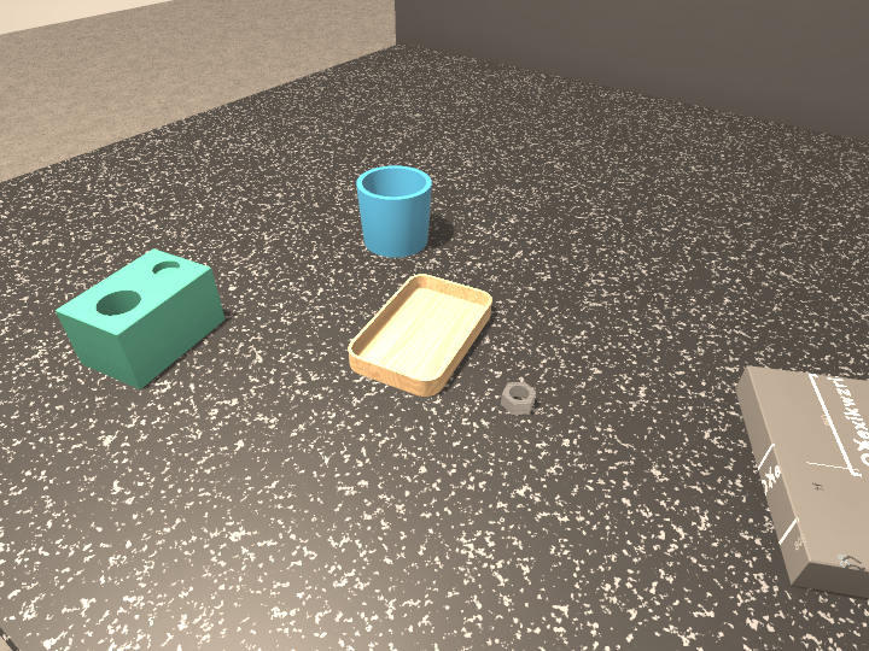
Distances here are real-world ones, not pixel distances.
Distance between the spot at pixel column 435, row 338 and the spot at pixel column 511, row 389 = 3.0 inches
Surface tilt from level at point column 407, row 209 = 88°
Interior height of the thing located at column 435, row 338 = 0.5 inches
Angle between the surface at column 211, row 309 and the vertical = 0°
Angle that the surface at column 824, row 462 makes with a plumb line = 90°
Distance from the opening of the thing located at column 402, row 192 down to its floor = 2.1 inches
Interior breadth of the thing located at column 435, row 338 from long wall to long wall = 2.6 inches
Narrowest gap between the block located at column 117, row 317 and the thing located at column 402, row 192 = 5.4 inches
